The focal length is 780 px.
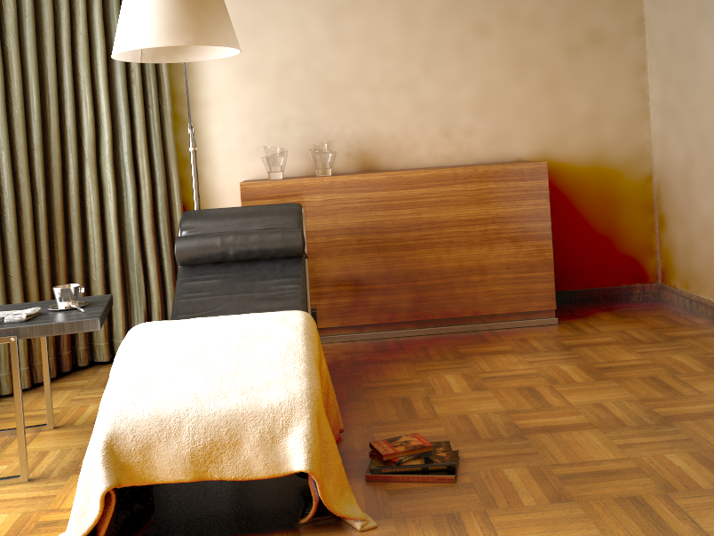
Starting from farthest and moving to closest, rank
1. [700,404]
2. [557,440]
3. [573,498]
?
[700,404], [557,440], [573,498]

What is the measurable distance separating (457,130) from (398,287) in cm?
105

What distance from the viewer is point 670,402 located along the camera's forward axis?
3.07 metres

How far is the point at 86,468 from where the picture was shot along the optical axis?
2.20m

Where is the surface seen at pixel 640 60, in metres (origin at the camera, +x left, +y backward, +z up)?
(-1.71, -4.64, 1.24)

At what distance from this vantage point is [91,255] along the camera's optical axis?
4.07m

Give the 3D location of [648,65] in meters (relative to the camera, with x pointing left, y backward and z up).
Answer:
(-1.76, -4.64, 1.22)

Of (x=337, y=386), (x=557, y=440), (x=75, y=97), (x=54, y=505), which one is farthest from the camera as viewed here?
(x=75, y=97)

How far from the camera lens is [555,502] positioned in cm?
233

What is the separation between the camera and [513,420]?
9.79 ft

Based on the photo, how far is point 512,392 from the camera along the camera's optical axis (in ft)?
10.8

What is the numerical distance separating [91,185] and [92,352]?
0.88 meters

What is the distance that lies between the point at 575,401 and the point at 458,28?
239cm

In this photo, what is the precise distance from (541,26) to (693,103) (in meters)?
0.98

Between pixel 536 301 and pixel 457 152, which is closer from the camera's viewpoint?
pixel 536 301

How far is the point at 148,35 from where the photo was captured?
8.14 ft

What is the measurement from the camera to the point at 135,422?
2175 mm

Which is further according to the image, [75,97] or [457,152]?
[457,152]

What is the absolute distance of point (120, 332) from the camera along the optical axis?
4.17 meters

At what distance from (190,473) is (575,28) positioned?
11.8 ft

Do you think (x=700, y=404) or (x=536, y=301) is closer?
(x=700, y=404)

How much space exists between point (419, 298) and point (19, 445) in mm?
2224

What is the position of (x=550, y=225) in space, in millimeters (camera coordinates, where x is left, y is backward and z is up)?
(-1054, -4300, 235)
